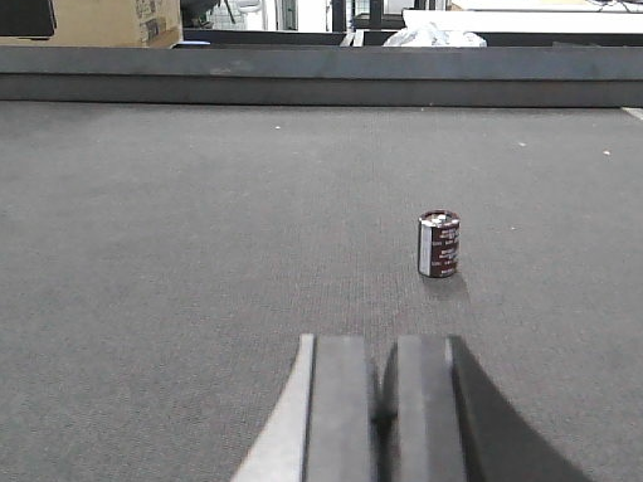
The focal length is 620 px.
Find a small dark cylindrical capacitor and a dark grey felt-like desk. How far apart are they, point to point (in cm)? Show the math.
Small dark cylindrical capacitor: pixel (439, 244), depth ~ 44.3 cm
Dark grey felt-like desk: pixel (155, 258), depth ~ 48.2 cm
Offset in the image plane ~ 21.7 cm
Depth offset = 48.2 - 44.3 = 3.9 cm
Total distance = sqrt(offset in the image plane**2 + depth offset**2) = sqrt(21.7**2 + 3.9**2) = 22.0 cm
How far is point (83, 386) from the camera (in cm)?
35.0
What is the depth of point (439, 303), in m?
0.428
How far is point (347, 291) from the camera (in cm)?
44.2
